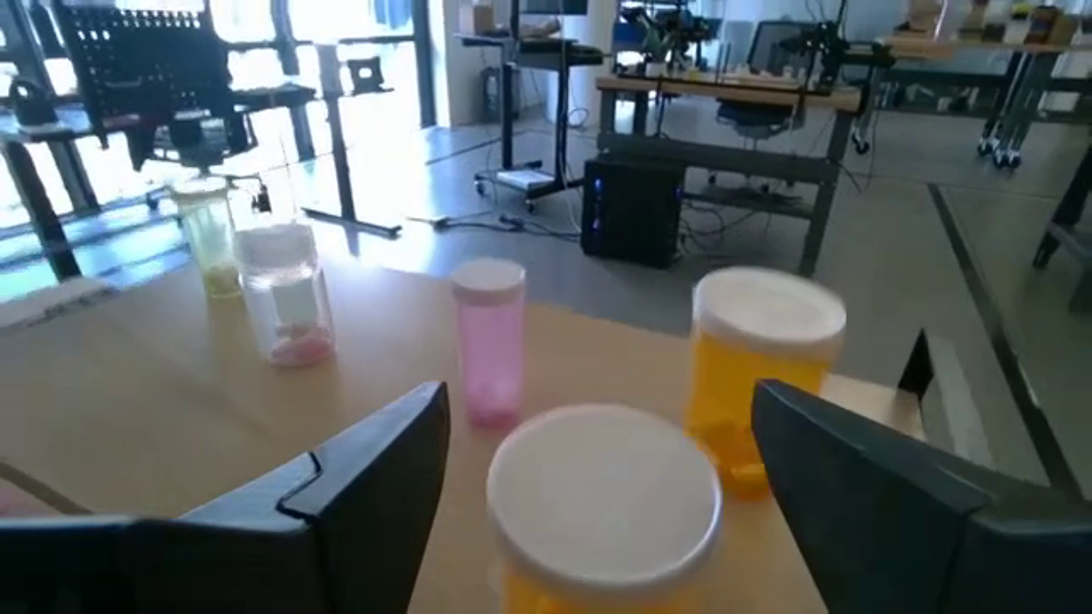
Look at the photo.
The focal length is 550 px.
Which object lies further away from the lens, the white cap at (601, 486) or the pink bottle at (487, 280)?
pink bottle
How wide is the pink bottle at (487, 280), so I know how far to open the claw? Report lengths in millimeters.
23
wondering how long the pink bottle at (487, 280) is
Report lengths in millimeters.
66
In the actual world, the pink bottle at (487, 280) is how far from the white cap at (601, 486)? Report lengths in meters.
0.10
